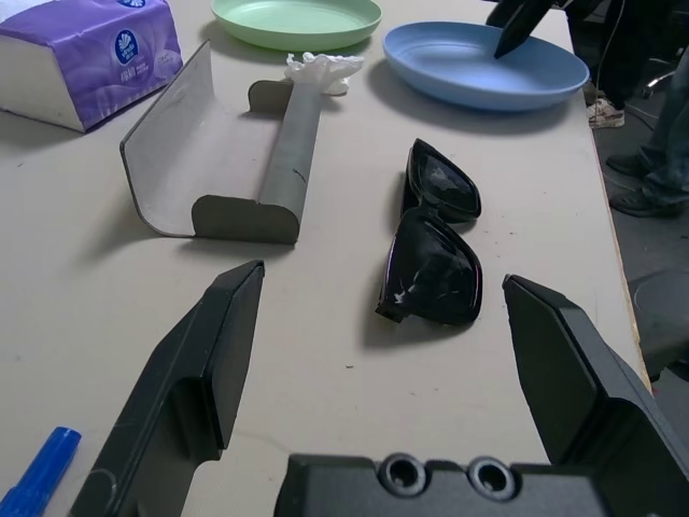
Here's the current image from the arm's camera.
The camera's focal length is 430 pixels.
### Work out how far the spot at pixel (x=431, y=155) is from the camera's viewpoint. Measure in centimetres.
28.3

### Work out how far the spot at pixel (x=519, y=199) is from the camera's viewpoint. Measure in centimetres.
29.9

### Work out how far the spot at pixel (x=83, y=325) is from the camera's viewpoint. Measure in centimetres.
20.2

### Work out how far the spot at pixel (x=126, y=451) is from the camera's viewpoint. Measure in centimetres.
6.4

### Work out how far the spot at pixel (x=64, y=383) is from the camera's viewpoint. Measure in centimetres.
18.1

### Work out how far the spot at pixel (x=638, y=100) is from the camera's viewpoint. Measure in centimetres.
222.8

